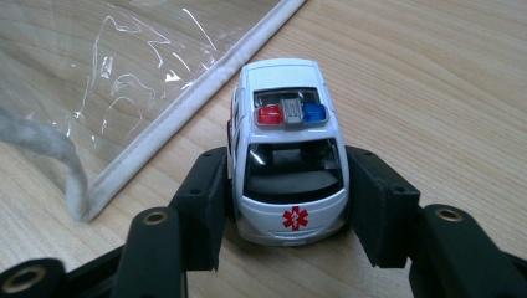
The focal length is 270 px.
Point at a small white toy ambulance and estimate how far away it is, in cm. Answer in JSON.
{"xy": [286, 143], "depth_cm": 8.0}
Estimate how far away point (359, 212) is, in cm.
8.1
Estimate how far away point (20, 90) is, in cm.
14.2
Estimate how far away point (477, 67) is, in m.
0.150
